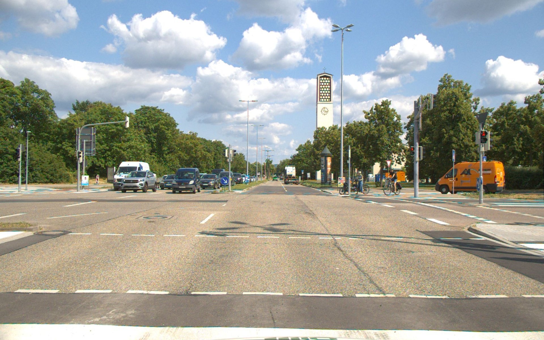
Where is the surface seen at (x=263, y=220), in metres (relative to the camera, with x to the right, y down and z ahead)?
(-0.39, 1.49, 13.43)

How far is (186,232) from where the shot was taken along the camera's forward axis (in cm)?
1073

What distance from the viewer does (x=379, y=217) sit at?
1458 centimetres

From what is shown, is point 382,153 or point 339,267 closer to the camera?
point 339,267

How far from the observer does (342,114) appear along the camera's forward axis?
41.3 meters

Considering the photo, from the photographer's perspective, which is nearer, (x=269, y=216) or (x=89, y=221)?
(x=89, y=221)

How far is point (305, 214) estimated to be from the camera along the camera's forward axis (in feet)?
50.7

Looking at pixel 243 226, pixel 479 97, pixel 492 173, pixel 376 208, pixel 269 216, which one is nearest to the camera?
pixel 243 226

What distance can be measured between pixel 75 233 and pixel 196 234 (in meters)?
2.71

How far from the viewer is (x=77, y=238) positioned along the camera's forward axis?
9.67 metres

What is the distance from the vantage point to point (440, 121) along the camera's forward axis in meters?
55.1

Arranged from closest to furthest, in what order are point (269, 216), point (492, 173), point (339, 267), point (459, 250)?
point (339, 267)
point (459, 250)
point (269, 216)
point (492, 173)

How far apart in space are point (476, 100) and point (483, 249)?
53272 millimetres

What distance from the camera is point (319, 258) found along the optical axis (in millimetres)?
7932

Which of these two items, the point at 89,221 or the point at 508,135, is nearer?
the point at 89,221

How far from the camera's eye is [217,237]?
33.3 ft

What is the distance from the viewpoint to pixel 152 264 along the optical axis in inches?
282

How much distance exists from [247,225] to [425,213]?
6.78m

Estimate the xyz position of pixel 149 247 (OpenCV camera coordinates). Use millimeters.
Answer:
(-2391, 1444, 8595)

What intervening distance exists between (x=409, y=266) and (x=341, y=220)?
6.36 metres

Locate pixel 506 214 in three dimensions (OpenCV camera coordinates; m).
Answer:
(7.82, 1.53, 15.55)

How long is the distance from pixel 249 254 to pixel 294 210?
8.45m

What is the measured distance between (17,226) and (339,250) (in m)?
7.48
